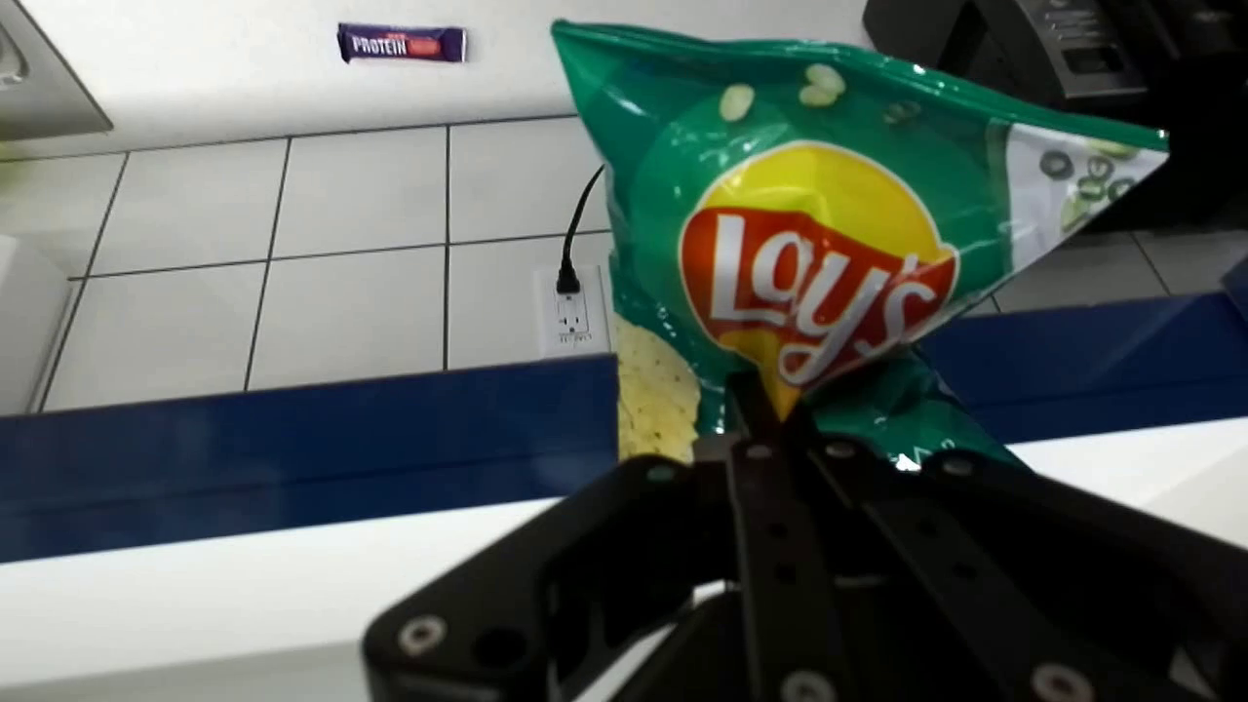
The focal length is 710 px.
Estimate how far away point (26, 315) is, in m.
0.745
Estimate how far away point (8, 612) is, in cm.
36.4
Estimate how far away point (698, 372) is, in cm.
15.9
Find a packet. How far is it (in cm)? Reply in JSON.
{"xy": [878, 147], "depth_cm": 13.6}
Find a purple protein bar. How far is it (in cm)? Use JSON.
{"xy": [403, 45], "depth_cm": 83.3}
